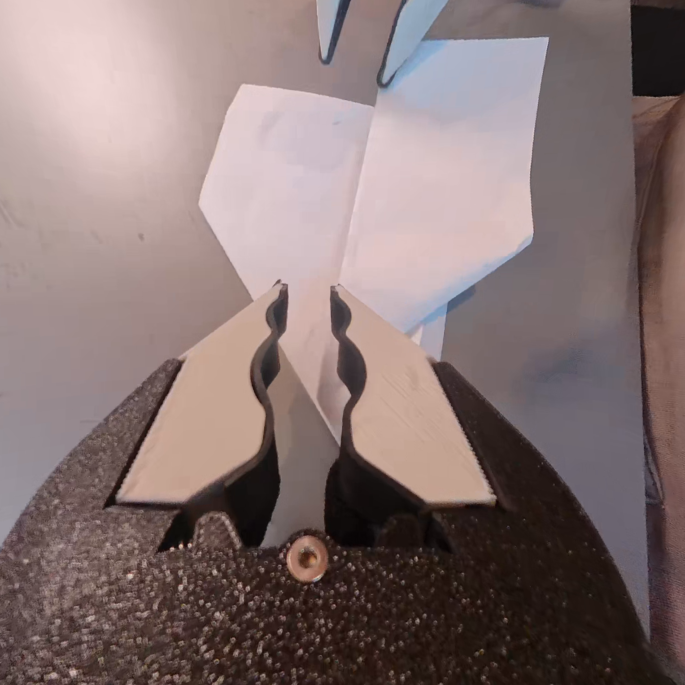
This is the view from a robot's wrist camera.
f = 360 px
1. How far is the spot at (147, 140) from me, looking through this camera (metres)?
Approximately 0.192 meters
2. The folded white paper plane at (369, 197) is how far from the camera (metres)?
Approximately 0.199 meters
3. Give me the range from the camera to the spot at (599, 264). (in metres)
Approximately 0.207 meters
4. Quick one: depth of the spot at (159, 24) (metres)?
Approximately 0.211 meters
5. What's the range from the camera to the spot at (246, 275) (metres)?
Approximately 0.182 meters
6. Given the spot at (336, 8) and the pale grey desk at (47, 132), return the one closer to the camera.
The spot at (336, 8)
